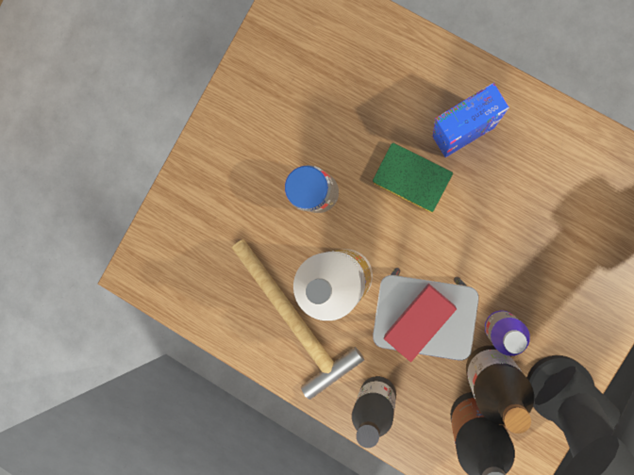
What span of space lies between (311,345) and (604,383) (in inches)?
18.21

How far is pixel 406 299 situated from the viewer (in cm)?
82.6

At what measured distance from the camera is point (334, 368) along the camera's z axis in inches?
42.53

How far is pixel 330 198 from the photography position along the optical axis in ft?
3.344

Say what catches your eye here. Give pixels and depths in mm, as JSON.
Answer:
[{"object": "hammer", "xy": [299, 327], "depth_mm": 1089}, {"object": "box", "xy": [469, 120], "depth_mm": 900}, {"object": "block", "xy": [420, 322], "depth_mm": 782}, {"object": "bottle", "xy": [374, 410], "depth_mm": 927}]

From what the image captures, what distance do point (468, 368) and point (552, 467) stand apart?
0.705 feet

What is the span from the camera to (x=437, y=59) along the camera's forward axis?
1079 mm

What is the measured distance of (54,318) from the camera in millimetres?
1960

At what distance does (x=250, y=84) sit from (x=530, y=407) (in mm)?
665

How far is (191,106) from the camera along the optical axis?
1897 millimetres

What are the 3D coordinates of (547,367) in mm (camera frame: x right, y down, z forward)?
(352, 198, 1022)

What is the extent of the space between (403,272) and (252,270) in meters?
0.245

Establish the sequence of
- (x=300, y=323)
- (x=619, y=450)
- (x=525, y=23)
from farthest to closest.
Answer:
(x=525, y=23), (x=300, y=323), (x=619, y=450)

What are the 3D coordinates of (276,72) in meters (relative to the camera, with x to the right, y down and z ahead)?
(-0.066, -0.274, 1.118)

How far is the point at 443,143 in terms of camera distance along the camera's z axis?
983 mm

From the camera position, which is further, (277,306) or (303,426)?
(303,426)

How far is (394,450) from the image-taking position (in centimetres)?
109.2

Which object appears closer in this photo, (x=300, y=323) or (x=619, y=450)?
(x=619, y=450)
